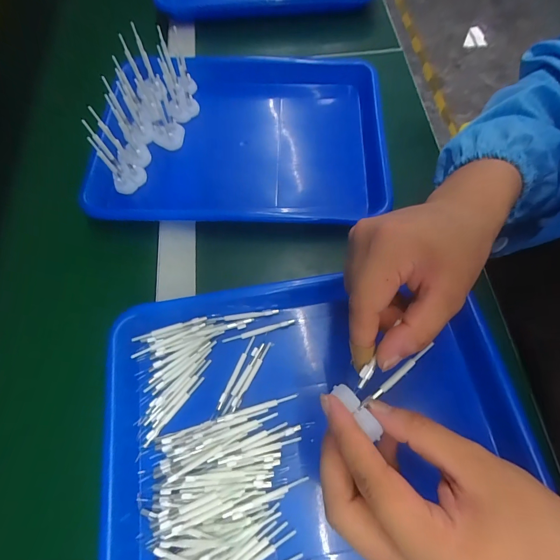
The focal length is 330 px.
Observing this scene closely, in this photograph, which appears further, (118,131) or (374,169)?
(374,169)

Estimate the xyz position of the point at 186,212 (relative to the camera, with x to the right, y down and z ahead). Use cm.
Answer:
(-9.7, -6.9, 34.5)

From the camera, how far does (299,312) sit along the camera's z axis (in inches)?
12.76

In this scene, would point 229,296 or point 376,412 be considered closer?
point 376,412

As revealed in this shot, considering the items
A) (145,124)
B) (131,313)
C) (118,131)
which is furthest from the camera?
(145,124)

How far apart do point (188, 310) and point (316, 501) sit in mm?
193

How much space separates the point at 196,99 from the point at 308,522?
0.473m

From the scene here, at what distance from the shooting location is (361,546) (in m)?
0.175

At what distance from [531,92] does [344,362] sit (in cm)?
27.1

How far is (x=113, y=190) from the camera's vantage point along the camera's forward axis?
0.370m

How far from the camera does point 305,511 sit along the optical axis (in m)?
0.263

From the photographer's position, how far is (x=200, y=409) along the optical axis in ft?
0.952

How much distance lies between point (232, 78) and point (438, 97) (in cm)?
133.4

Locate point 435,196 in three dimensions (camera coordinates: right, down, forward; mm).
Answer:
(123, -66, 265)

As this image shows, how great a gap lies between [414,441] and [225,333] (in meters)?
0.184

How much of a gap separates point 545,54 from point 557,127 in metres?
0.093

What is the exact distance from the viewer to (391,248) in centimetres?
19.9

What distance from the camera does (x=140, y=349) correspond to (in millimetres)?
308

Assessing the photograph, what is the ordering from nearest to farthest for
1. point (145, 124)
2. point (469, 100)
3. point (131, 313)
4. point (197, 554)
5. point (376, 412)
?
point (376, 412)
point (197, 554)
point (131, 313)
point (145, 124)
point (469, 100)

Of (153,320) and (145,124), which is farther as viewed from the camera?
(145,124)

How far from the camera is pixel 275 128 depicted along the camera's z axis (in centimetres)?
41.4

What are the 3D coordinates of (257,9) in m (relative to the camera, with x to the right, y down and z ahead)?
(-0.034, -0.402, 0.495)

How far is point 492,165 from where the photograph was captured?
0.254 meters
